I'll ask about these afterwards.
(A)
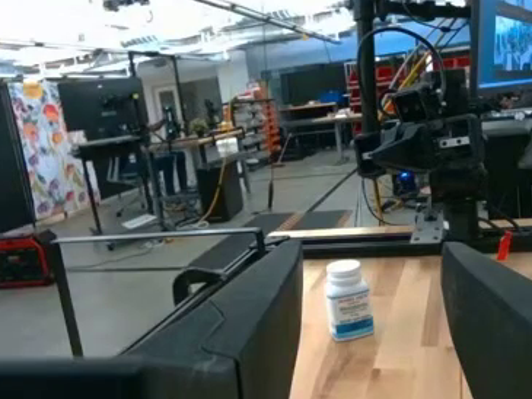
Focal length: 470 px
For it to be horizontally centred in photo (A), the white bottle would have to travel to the left.
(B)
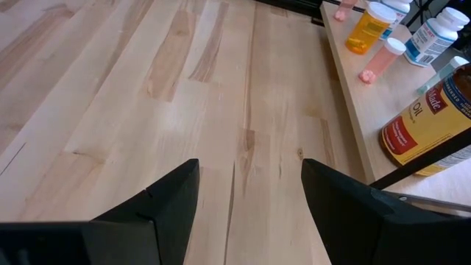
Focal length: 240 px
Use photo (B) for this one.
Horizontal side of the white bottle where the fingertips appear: left
